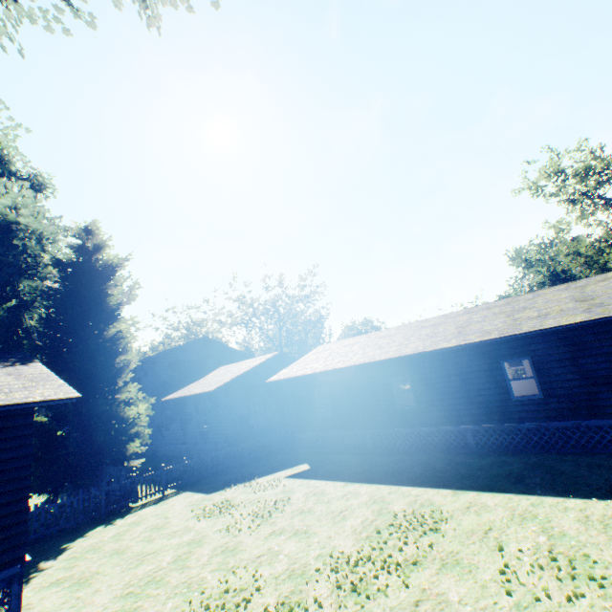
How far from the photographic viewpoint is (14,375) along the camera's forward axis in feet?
27.8

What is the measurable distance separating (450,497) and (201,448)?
17214mm

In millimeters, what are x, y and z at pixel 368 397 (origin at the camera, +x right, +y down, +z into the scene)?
(3342, 4873, 16328)

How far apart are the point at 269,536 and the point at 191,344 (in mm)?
24160

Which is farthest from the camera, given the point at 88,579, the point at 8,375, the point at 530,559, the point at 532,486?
the point at 532,486

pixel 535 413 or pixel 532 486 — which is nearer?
pixel 532 486

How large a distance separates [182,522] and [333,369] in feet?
30.0

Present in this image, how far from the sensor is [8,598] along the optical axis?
7.10 meters

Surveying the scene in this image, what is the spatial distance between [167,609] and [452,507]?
7250 mm

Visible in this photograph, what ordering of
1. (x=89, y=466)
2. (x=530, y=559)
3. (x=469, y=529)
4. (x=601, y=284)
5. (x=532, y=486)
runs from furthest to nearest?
1. (x=89, y=466)
2. (x=601, y=284)
3. (x=532, y=486)
4. (x=469, y=529)
5. (x=530, y=559)

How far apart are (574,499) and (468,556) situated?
12.7 feet

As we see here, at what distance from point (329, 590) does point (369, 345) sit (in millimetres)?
13269

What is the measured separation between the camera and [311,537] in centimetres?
806

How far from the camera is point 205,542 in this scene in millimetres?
8781

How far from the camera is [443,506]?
28.3 feet

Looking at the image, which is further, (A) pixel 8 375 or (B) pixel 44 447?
(B) pixel 44 447

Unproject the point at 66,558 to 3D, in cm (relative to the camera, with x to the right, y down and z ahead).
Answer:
(-720, 760, 920)

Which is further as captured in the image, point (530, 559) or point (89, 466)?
point (89, 466)

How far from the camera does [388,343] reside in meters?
17.1

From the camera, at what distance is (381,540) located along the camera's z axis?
24.2ft

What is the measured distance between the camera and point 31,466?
7.33m

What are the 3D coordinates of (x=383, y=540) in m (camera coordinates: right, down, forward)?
(1.84, 5.56, 7.24)

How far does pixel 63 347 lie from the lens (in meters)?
16.3
